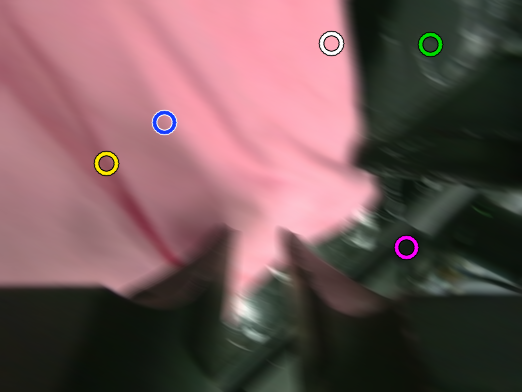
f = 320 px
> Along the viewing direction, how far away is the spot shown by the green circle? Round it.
20 centimetres
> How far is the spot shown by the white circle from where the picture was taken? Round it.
15 centimetres
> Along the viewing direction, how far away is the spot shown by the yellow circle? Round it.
11 centimetres
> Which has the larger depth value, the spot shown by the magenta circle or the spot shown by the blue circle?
the spot shown by the magenta circle
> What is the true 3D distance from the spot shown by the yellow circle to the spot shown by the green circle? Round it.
20 centimetres
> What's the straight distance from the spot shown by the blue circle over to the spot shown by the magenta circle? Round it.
24 centimetres
